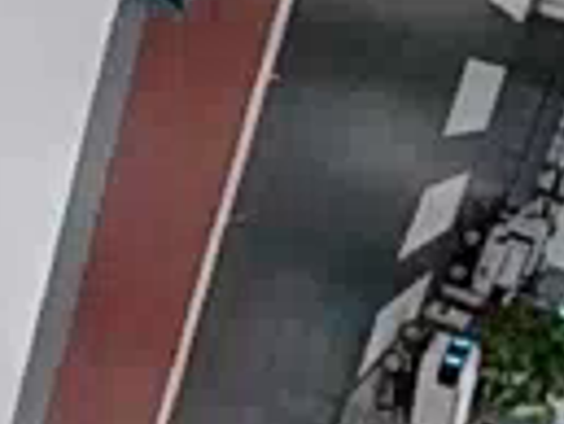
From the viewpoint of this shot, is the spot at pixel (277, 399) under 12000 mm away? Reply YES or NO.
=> YES
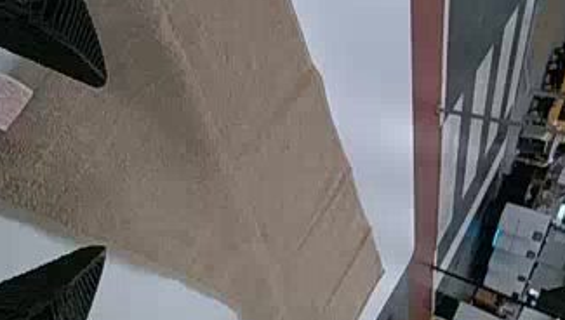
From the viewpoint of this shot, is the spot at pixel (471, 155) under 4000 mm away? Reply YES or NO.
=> NO
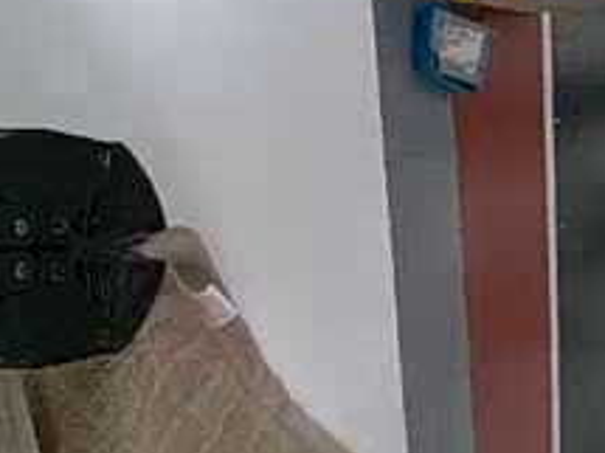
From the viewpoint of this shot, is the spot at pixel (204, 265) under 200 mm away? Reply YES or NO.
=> NO
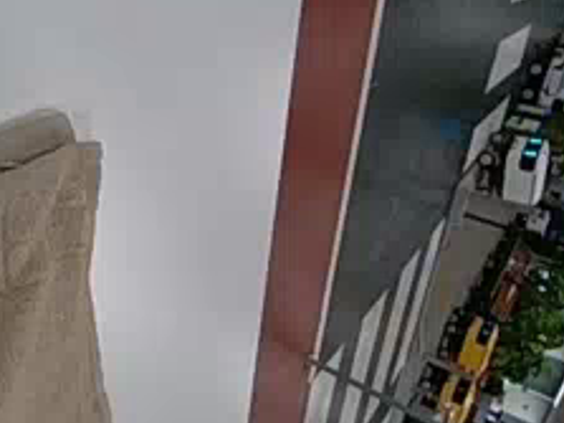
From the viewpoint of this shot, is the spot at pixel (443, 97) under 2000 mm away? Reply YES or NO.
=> NO
